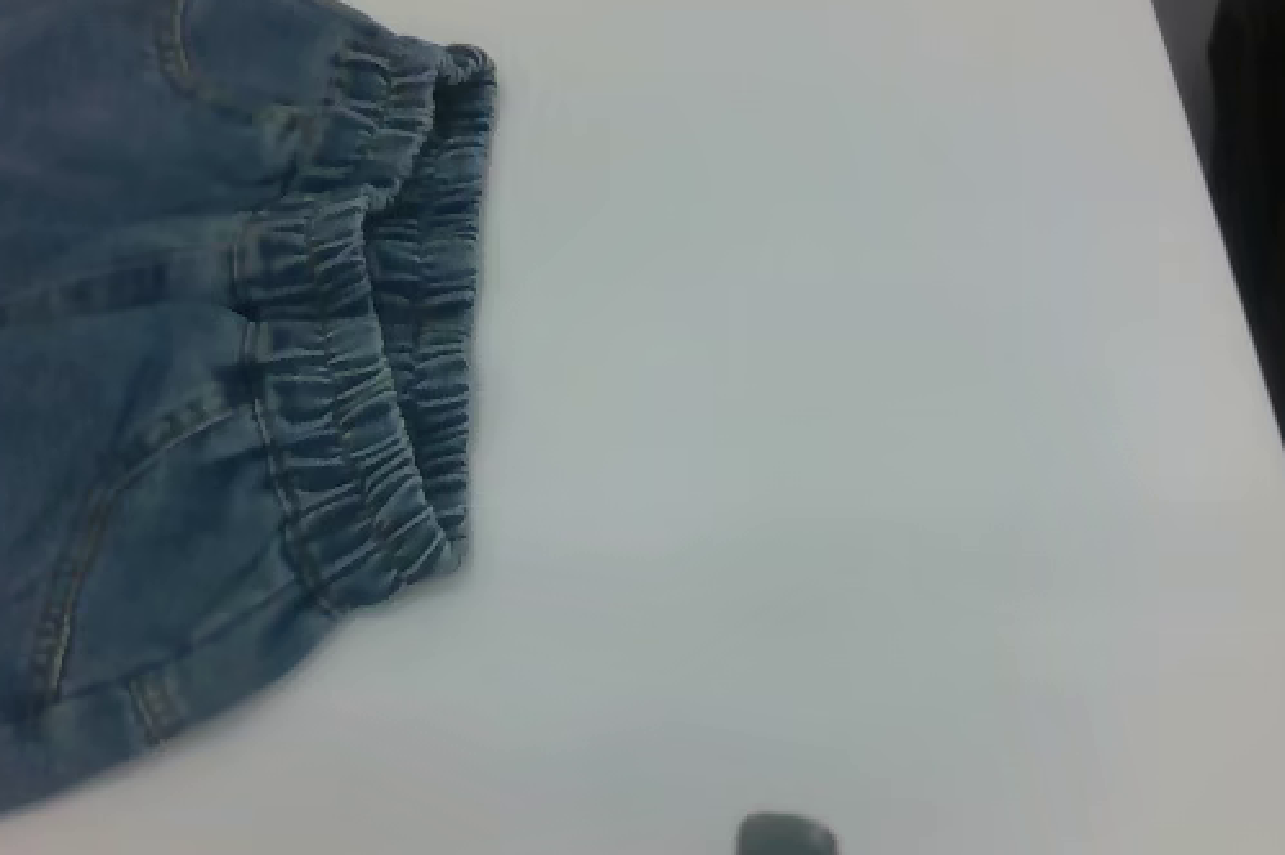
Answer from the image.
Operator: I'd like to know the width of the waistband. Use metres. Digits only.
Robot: 0.069
